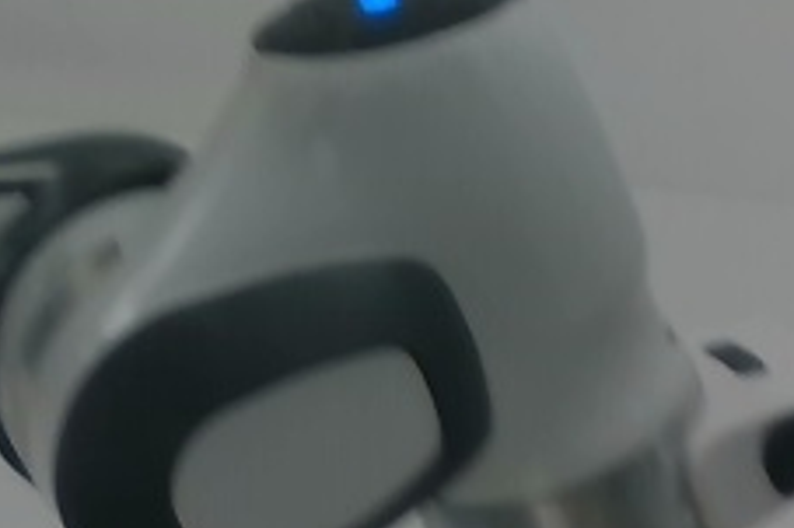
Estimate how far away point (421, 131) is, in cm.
51.9
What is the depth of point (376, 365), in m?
0.515
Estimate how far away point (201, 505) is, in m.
0.516
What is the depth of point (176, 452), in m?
0.510
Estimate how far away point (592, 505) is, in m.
0.558
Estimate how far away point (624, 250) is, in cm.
54.7
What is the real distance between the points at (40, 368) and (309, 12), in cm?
11.5
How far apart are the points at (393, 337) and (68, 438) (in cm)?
8.3
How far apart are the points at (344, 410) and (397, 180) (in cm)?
5.8
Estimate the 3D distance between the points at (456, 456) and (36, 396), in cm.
10.7
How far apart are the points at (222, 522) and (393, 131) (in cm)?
10.4
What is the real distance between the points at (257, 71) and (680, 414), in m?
0.147
